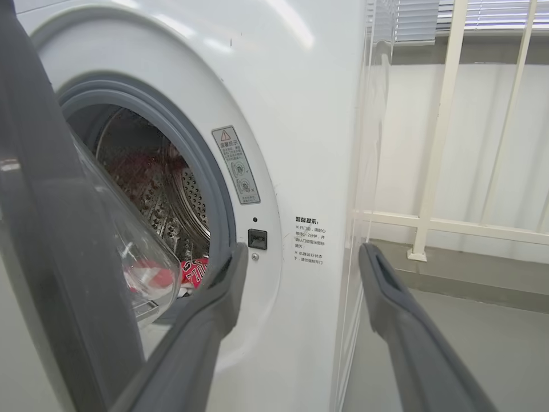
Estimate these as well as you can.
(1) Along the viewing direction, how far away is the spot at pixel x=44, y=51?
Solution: approx. 32.7 centimeters
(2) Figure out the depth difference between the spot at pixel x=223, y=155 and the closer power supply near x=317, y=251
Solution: not in the image
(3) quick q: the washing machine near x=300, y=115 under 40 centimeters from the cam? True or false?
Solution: true
